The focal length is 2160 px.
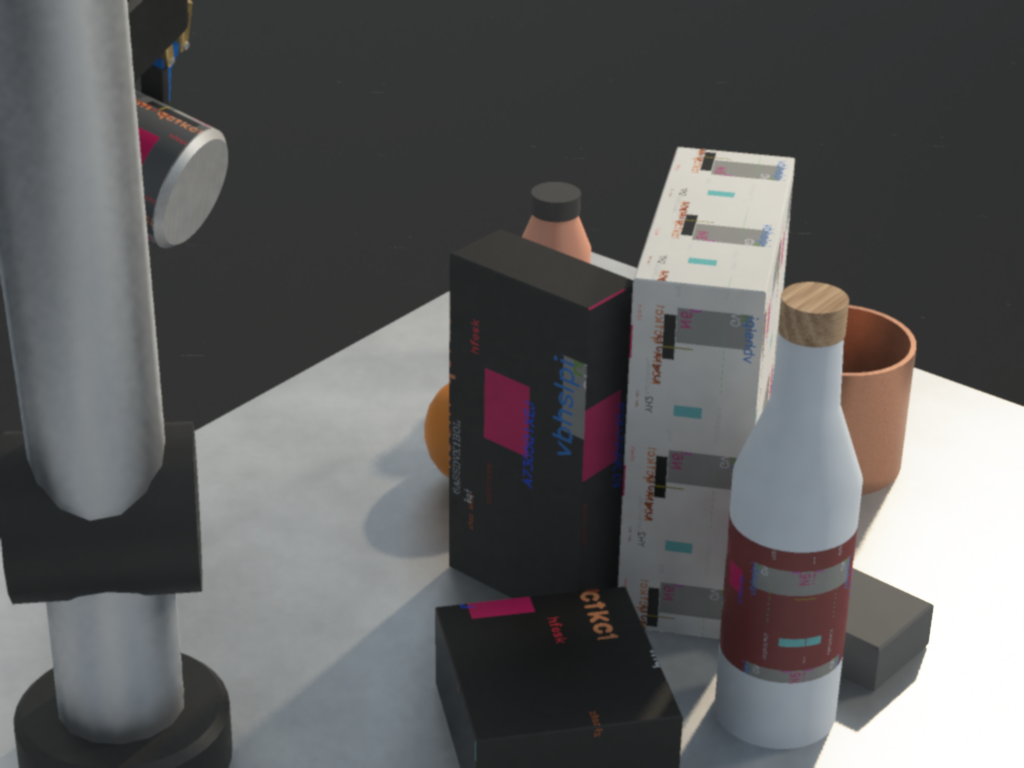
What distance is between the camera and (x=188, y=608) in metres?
1.138

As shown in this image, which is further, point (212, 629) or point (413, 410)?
point (413, 410)

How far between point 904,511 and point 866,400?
0.071 meters

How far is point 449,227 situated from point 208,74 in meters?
0.682

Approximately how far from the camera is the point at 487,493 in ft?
3.707

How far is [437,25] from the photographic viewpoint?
3.677m

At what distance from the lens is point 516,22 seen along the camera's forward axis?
3.696 metres

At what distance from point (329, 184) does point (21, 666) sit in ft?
6.772

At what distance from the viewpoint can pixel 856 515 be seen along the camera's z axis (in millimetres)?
998

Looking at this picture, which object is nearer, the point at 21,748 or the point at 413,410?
the point at 21,748

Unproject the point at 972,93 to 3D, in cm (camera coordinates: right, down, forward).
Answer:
(73.6, -46.5, 345.1)

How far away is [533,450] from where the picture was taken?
1.094 meters

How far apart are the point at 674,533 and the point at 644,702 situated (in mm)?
121

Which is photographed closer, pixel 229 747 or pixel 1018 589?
pixel 229 747

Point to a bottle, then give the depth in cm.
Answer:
(791, 538), 98.5 cm

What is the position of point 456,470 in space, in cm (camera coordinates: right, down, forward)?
(-2.9, 4.6, 113.9)

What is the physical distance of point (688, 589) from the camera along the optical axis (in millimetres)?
1109

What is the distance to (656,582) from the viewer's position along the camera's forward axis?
1111 mm
